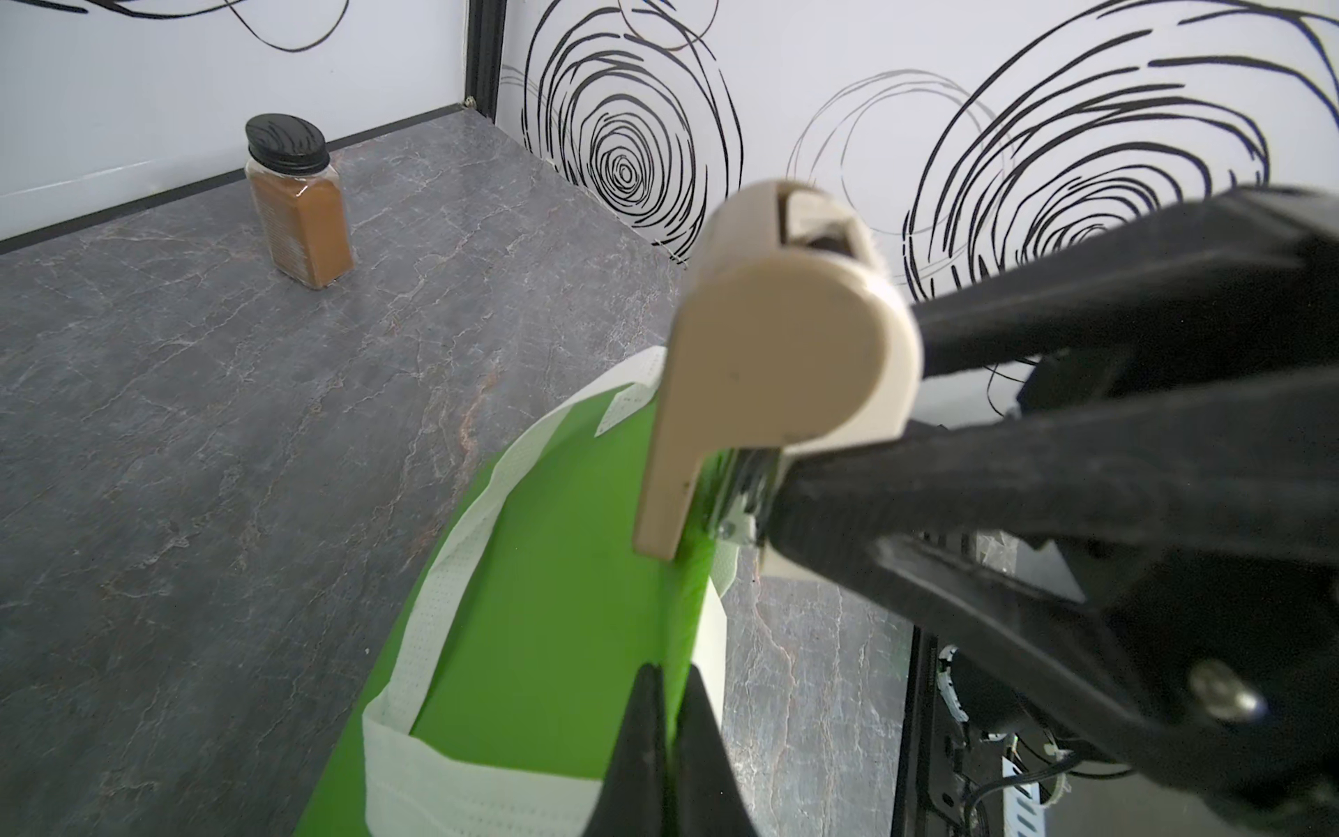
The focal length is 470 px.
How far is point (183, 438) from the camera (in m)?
0.290
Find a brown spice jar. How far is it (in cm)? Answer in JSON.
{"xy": [300, 210], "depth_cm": 32.5}
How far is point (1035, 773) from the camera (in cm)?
38.3
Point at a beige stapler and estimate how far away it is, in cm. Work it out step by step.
Position in the image: (783, 349)
Edge pixels: (666, 359), (911, 405)
Span in pixels = sqrt((911 - 666)^2 + (405 - 359)^2) = 249 px
Actual span ≈ 3.2 cm
Distance from the camera = focal length * actual span / span in pixels = 470 * 3.2 / 249 = 6.0 cm
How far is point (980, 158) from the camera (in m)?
0.438
